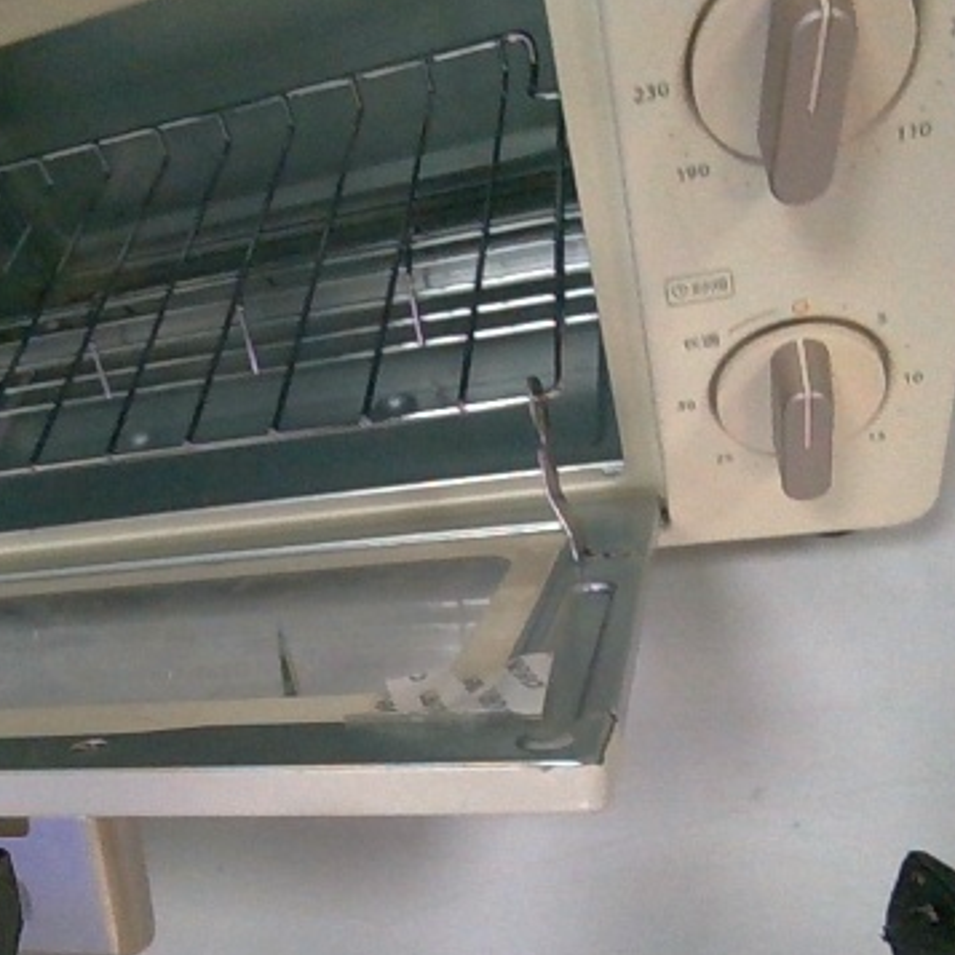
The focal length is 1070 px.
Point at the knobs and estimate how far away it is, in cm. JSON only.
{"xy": [798, 78], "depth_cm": 16.8}
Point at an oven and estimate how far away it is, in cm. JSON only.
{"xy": [608, 145], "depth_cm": 19.6}
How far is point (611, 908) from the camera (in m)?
0.258
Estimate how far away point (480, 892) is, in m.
0.271
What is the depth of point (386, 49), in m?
0.371
